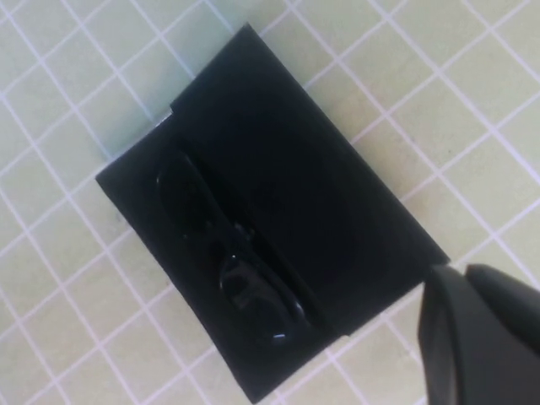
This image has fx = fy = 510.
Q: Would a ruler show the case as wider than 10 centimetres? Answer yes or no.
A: Yes.
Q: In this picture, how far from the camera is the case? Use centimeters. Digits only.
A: 28.0
